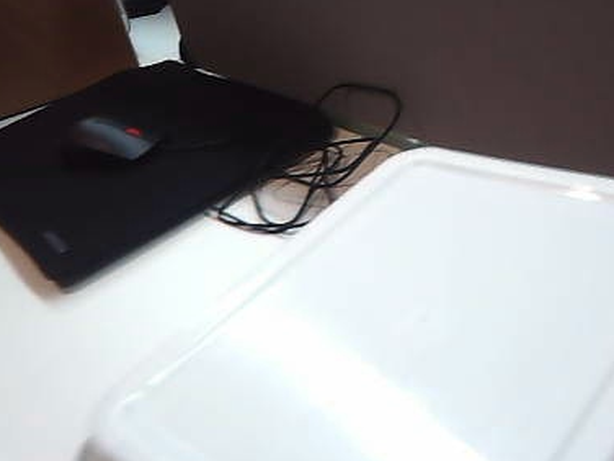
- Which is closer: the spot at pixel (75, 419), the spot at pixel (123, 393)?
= spot at pixel (123, 393)
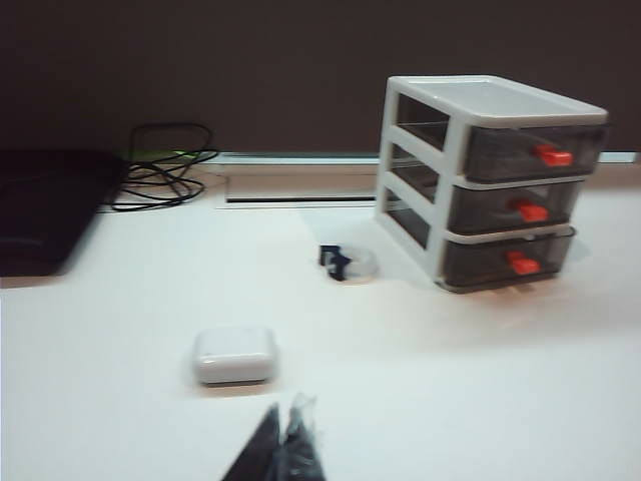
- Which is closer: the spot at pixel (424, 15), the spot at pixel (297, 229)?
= spot at pixel (297, 229)
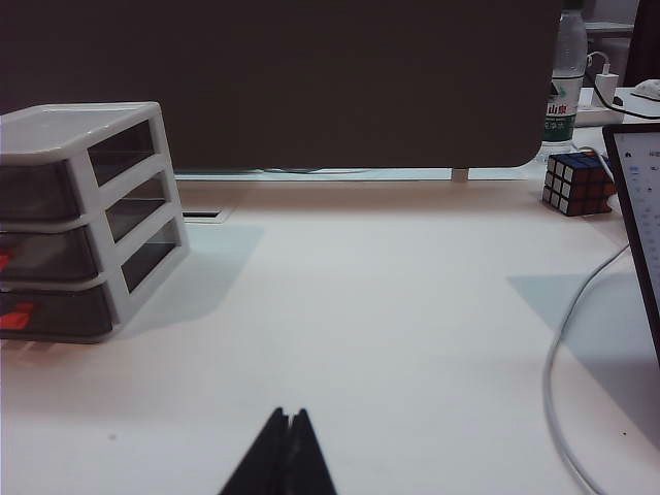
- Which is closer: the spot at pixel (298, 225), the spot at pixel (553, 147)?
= spot at pixel (298, 225)
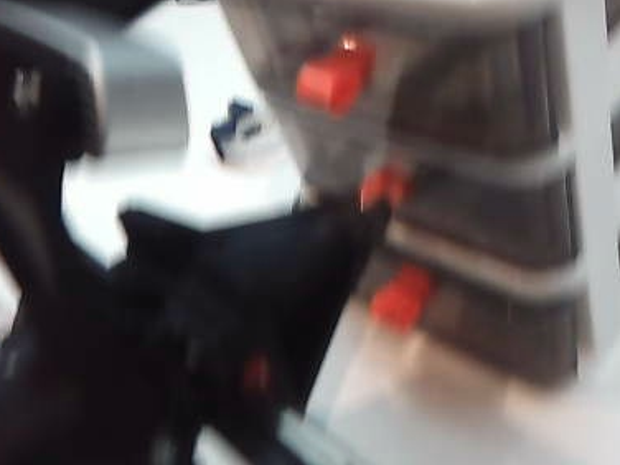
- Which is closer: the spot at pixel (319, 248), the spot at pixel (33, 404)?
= spot at pixel (33, 404)
